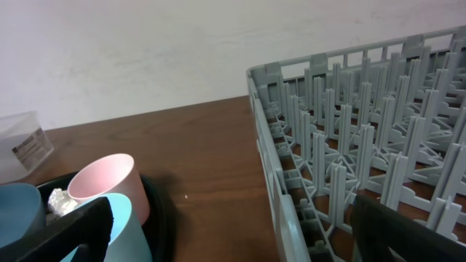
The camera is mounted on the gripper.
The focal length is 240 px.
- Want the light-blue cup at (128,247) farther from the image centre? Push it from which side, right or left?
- right
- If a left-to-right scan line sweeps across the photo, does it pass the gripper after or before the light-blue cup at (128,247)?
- after
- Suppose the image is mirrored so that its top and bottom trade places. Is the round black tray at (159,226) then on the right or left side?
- left
